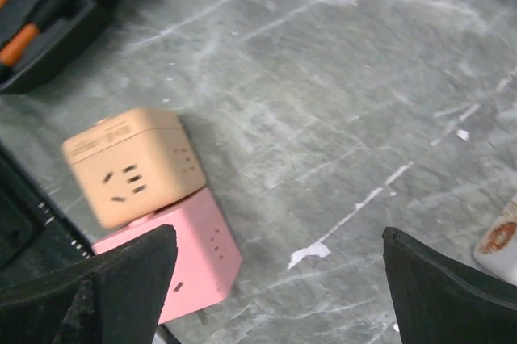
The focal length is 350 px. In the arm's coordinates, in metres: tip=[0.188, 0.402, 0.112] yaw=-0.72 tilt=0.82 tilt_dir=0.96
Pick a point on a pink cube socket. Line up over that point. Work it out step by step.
Pink cube socket: pixel (210, 259)
Where the gripper would land: (301, 208)
Gap right in the picture ≈ -0.045 m
Gap up in the picture ≈ -0.023 m
Picture right, in the arm's axes = (cos(yaw), sin(yaw)) = (cos(-0.72), sin(-0.72)) = (0.752, -0.659)
Picture up, in the arm's axes = (-sin(yaw), cos(yaw)) = (0.659, 0.752)
Move = gap right × picture right + gap up × picture up = -0.045 × (0.752, -0.659) + (-0.023) × (0.659, 0.752) = (-0.049, 0.012) m
New position = tip + move = (0.188, 0.402) + (-0.049, 0.012) = (0.139, 0.414) m
Length of the move = √((-0.049)² + 0.012²) = 0.050 m
Lined up to begin with (within 0.02 m)? 0.050 ≥ 0.02, so no
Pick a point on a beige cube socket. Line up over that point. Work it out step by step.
Beige cube socket: pixel (132, 159)
Where the gripper would land: (301, 208)
Gap right in the picture ≈ -0.091 m
Gap up in the picture ≈ 0.034 m
Picture right, in the arm's axes = (cos(yaw), sin(yaw)) = (cos(-0.72), sin(-0.72)) = (0.752, -0.659)
Picture up, in the arm's axes = (-sin(yaw), cos(yaw)) = (0.659, 0.752)
Move = gap right × picture right + gap up × picture up = -0.091 × (0.752, -0.659) + 0.034 × (0.659, 0.752) = (-0.046, 0.086) m
New position = tip + move = (0.188, 0.402) + (-0.046, 0.086) = (0.142, 0.488) m
Length of the move = √((-0.046)² + 0.086²) = 0.098 m
Lined up to begin with (within 0.02 m)? 0.098 ≥ 0.02, so no
